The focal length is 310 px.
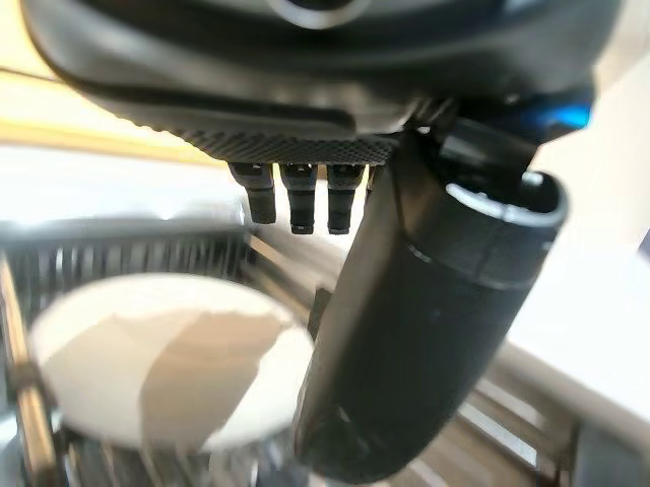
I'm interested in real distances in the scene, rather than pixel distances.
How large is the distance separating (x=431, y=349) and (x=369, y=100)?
0.146 feet

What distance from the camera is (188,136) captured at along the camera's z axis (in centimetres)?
6.3

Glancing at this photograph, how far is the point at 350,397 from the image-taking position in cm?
6.7

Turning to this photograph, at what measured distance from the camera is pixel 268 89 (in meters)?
0.05

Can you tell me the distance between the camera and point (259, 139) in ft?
0.21

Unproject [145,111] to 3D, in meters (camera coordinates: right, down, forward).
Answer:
(-0.033, -0.024, 0.052)

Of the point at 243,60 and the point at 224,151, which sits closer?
the point at 243,60

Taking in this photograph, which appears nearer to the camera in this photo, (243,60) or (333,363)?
(243,60)

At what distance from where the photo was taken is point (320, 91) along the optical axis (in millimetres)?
48

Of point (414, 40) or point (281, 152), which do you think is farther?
point (281, 152)

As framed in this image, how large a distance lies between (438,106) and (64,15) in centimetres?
5.3

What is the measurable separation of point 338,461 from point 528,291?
0.191 feet

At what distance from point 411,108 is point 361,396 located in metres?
0.06

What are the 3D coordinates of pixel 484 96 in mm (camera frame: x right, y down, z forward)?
(23, -25, 49)

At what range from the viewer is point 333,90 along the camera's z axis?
0.05 metres

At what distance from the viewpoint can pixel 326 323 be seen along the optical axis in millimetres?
76

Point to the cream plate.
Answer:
(152, 361)

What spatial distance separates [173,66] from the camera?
4.4 centimetres
